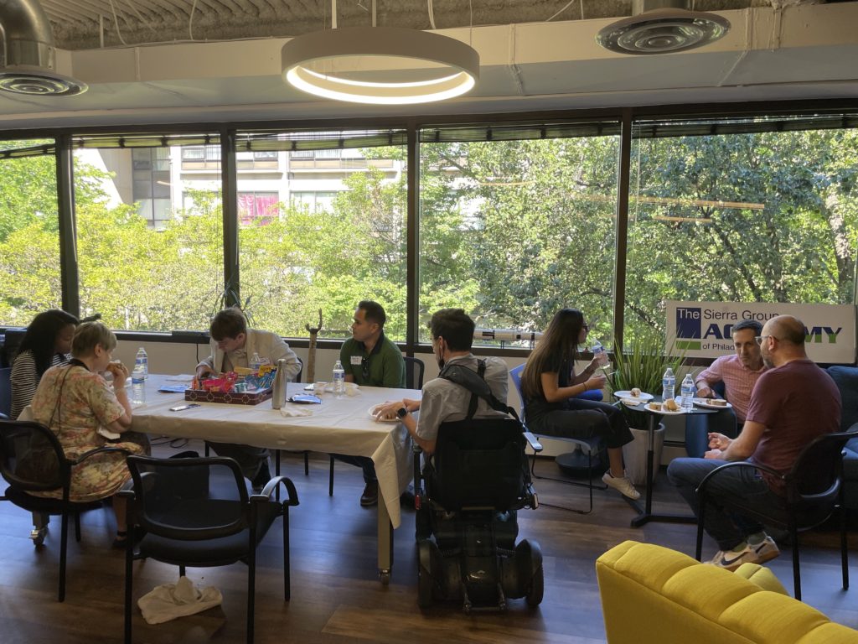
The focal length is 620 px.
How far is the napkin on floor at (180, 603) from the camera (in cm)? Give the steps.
Opposite edges: (142, 617), (218, 589)
Actual span ≈ 35.2 cm
Apparent span = √((218 − 142)² + (617 − 589)²) = 81 px
Depth = focal length × actual span / apparent span = 620 × 35.2 / 81 = 269.4 cm
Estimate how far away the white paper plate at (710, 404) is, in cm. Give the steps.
Opposite edges: (694, 403), (730, 403)
Actual span ≈ 21.9 cm
Apparent span = 730 − 694 = 36 px
Depth = focal length × actual span / apparent span = 620 × 21.9 / 36 = 377.2 cm
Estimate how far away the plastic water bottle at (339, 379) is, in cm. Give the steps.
Opposite edges: (338, 360), (339, 394)
Actual span ≈ 19.7 cm
Apparent span = √((339 − 338)² + (394 − 360)²) = 34 px
Depth = focal length × actual span / apparent span = 620 × 19.7 / 34 = 359.2 cm
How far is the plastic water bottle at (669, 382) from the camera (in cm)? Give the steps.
Opposite edges: (669, 367), (668, 399)
Actual span ≈ 20.7 cm
Apparent span = √((669 − 668)² + (399 − 367)²) = 32 px
Depth = focal length × actual span / apparent span = 620 × 20.7 / 32 = 401.1 cm
